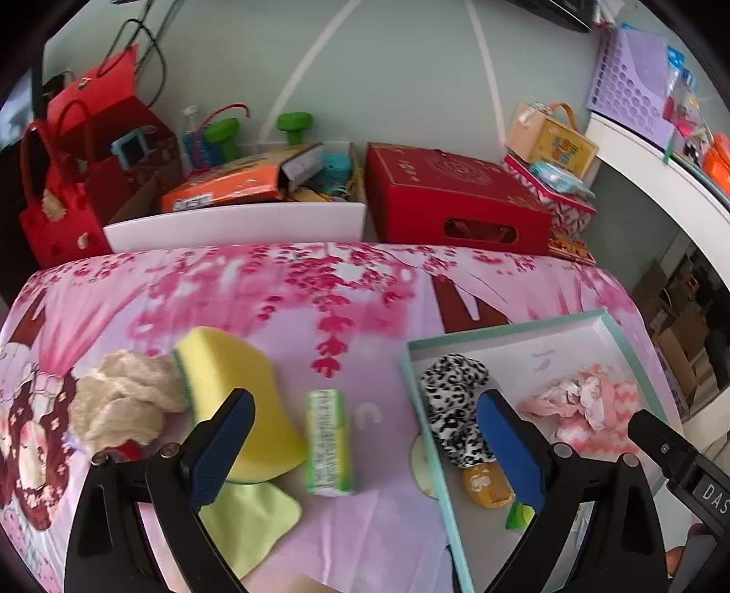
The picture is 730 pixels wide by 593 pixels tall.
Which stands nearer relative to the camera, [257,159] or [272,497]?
[272,497]

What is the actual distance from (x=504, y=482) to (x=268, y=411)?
6.63 inches

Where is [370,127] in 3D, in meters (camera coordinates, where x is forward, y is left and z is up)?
(0.513, -0.014, 0.404)

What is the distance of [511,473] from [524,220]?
1.569 feet

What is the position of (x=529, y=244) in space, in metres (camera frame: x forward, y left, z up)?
(0.452, -0.313, 0.130)

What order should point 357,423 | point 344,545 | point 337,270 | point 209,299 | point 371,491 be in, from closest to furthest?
1. point 344,545
2. point 371,491
3. point 357,423
4. point 209,299
5. point 337,270

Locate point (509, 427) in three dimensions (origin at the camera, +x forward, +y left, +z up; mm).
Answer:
(80, -49, -39)

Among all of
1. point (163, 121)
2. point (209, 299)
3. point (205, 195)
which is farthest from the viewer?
point (163, 121)

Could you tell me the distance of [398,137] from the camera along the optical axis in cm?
53.5

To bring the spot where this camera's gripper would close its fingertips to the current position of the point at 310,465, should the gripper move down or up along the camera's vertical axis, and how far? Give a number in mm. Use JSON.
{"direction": "down", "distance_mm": 48}

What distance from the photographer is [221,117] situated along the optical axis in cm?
43.1

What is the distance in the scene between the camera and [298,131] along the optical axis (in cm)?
46.2

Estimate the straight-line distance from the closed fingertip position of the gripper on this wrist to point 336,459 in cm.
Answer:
4.7

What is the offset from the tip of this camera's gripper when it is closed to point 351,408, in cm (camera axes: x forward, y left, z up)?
(7.5, 0.9, -3.7)

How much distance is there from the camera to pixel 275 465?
137mm

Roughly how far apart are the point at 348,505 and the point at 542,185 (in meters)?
0.621

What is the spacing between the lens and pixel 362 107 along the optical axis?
475 mm

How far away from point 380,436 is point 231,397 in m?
0.129

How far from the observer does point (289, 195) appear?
0.333 m

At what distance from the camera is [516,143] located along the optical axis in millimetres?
497

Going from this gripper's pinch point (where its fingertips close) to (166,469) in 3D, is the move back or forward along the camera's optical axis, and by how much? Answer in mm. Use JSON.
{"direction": "back", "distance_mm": 76}

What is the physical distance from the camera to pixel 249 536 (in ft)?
0.420

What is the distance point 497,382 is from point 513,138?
604 millimetres

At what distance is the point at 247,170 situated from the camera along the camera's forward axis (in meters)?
0.316

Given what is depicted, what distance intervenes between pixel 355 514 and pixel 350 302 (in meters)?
0.188

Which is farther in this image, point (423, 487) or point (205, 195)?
point (205, 195)

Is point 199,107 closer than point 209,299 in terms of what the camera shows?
No
